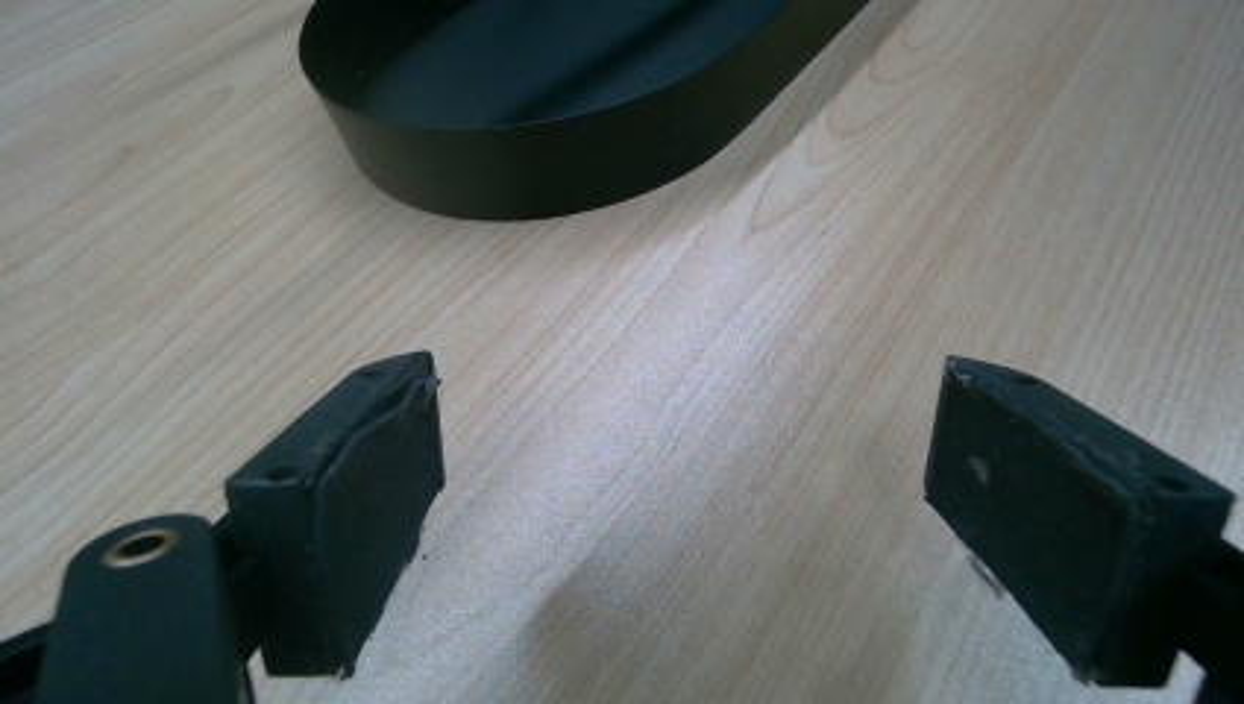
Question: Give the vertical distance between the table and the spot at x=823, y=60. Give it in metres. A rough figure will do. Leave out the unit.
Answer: 0.00

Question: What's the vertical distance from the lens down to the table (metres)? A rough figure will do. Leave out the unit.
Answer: 0.12

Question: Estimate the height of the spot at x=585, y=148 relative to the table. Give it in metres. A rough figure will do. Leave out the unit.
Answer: 0.02

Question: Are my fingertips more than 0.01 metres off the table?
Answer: yes

